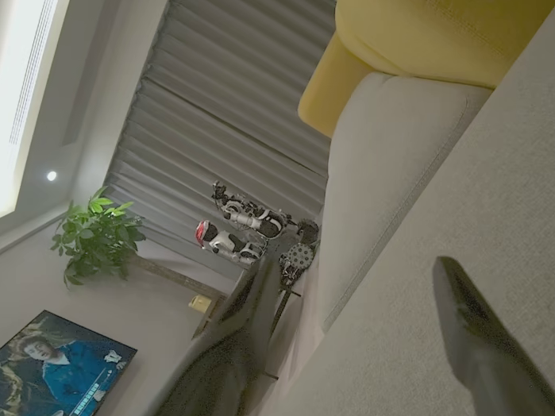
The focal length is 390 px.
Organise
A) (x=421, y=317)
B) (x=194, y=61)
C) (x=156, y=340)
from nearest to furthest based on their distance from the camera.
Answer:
(x=421, y=317), (x=156, y=340), (x=194, y=61)

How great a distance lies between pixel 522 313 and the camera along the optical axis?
0.641 ft

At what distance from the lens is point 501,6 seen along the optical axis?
0.490 metres

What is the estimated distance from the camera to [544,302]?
185mm

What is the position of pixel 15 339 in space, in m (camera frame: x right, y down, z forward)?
(-1.688, 0.864, 2.803)

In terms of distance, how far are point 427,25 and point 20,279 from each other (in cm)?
357.5

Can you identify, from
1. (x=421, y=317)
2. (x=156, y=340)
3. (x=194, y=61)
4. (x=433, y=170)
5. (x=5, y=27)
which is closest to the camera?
(x=421, y=317)

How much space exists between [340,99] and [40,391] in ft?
8.798

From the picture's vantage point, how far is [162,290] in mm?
3858

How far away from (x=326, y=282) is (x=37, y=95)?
3131 millimetres

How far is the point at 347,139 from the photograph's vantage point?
158.5 centimetres

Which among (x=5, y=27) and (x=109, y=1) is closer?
(x=5, y=27)

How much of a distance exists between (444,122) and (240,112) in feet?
11.131

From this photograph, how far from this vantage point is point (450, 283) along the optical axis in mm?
90

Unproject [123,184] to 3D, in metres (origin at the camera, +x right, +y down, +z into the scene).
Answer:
(-1.529, -0.225, 4.355)

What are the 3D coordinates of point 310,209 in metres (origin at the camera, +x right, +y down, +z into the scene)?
(0.350, 0.014, 4.068)

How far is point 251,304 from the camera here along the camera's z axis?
9.2 cm

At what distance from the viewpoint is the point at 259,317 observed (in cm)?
9.2

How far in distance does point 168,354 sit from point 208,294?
1.913 ft

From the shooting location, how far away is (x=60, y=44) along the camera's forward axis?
10.668 feet

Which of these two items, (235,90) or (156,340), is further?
(235,90)

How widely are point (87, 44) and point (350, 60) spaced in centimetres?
217.8

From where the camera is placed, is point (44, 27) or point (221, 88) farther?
point (221, 88)
